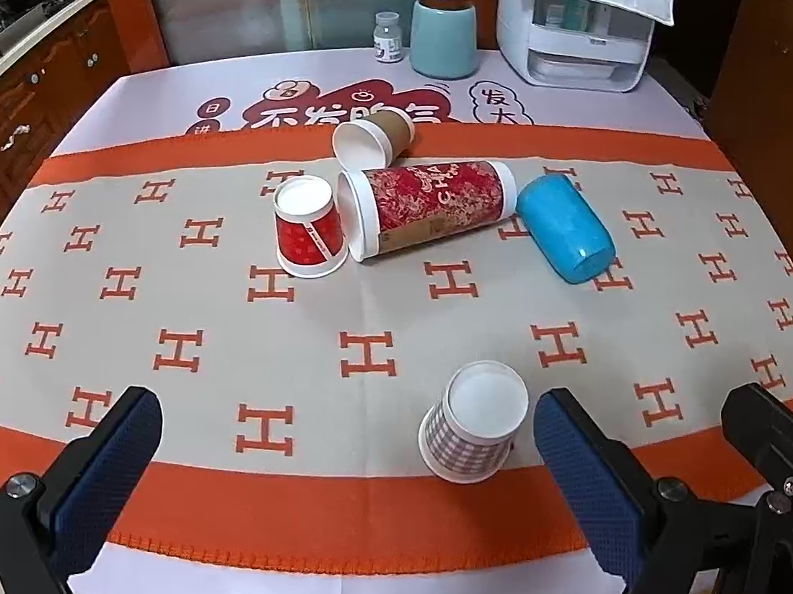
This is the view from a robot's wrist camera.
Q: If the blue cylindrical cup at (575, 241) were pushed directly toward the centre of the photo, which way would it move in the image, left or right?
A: left
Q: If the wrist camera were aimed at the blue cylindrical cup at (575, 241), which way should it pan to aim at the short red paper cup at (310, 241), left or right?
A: left
